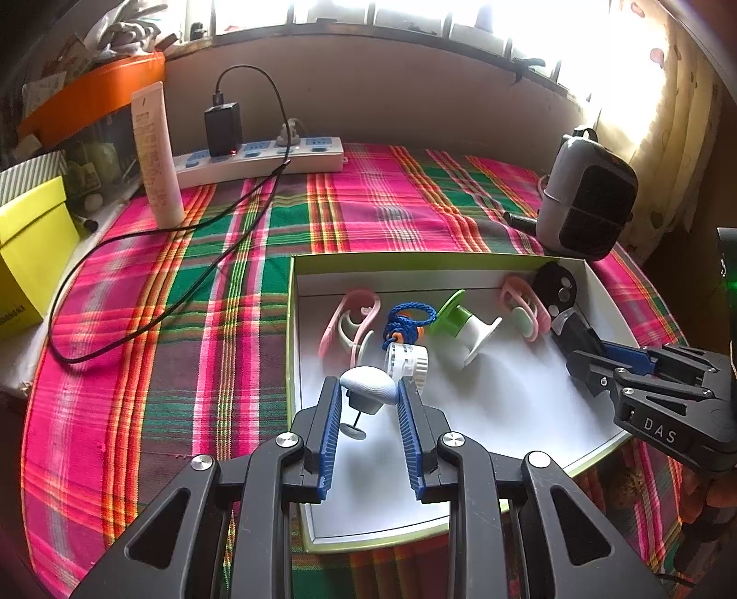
[request] Suppose the picture is spun 180°: on which side of the cream tube does the white mushroom-shaped knob land, left or right?
[reply] left
[request] Suppose the image is a map with north at the top. Is the white mushroom-shaped knob north of the power strip?
[reply] no
[request] If you swept your eyes down from the top edge of the picture, which of the cream tube or the white mushroom-shaped knob would you come to first?
[reply] the cream tube
[request] Within the frame, could more equal-width items be lined up side by side to the right of the cream tube than to its left?
[reply] yes
[request] In the OpenGL convention, where the camera looks down the negative z axis, which object has a z value nearer to zero, the power strip or the white mushroom-shaped knob?
[reply] the white mushroom-shaped knob
[request] If the white mushroom-shaped knob were picked up and set down right beside the cream tube, would it have moved mostly toward the camera or away from the camera?
[reply] away from the camera
